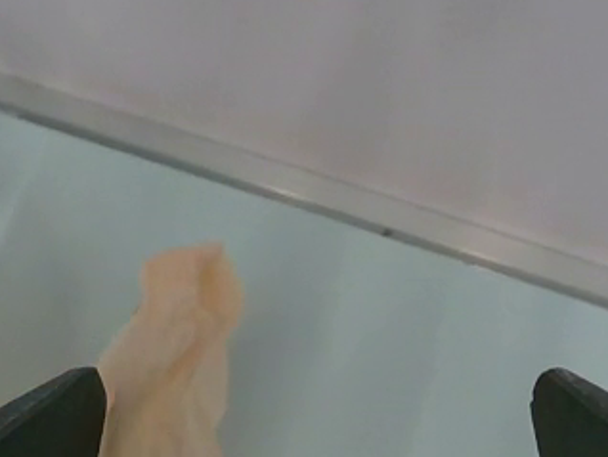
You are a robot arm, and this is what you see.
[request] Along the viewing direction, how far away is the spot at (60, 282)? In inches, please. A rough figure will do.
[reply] about 18 inches
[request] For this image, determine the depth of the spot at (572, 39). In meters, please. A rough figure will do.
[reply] about 0.35 meters
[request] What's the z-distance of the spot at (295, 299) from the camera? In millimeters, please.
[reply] about 480 millimeters
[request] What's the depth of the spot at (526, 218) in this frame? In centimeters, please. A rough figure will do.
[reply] about 49 centimeters
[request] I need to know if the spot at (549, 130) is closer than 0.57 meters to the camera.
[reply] yep
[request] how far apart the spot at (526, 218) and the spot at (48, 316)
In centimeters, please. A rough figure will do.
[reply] about 31 centimeters
